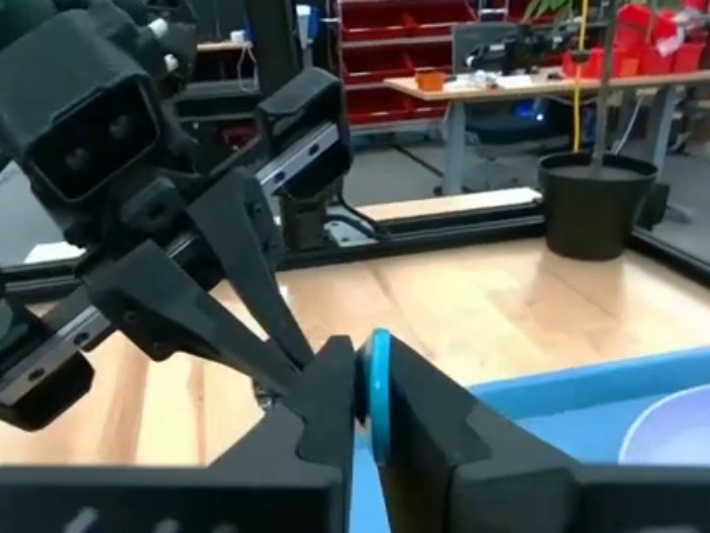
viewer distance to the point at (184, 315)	6.5 in
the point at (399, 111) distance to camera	144.8 in
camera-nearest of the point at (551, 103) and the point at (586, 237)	the point at (586, 237)
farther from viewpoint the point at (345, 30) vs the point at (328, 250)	the point at (345, 30)
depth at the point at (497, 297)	20.5 in
